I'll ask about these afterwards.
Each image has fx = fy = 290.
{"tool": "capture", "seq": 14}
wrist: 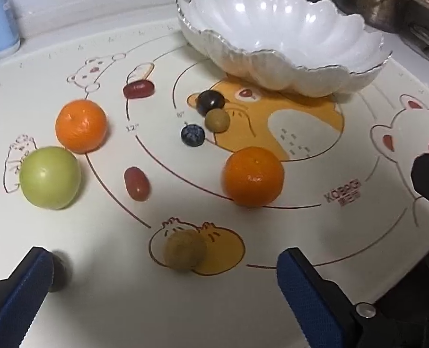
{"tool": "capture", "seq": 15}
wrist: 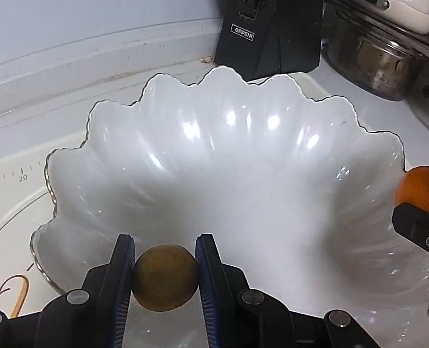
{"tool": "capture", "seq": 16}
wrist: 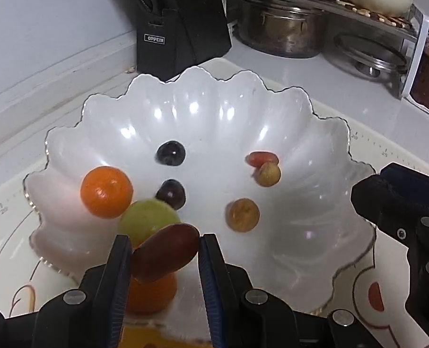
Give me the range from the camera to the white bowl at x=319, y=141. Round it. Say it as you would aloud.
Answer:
twenty-eight centimetres
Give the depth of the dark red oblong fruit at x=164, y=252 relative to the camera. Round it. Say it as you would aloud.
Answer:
twelve centimetres
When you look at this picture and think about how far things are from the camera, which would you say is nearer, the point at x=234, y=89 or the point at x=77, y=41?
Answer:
the point at x=234, y=89
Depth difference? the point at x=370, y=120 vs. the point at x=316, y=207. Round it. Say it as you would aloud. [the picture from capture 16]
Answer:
fifteen centimetres
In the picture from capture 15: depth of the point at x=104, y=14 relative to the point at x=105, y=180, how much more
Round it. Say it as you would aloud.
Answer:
eleven centimetres
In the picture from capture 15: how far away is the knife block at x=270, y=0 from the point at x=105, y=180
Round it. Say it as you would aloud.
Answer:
twenty-nine centimetres
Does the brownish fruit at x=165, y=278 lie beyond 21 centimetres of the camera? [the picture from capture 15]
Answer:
no
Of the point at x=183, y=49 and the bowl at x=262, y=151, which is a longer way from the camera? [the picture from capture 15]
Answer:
the point at x=183, y=49
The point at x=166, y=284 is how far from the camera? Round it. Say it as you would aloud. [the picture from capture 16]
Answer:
eighteen centimetres
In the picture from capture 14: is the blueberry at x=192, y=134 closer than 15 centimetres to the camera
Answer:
no
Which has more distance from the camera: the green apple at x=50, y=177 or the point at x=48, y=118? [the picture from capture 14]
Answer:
the point at x=48, y=118
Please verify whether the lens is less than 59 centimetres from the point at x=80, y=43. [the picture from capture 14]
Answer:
yes
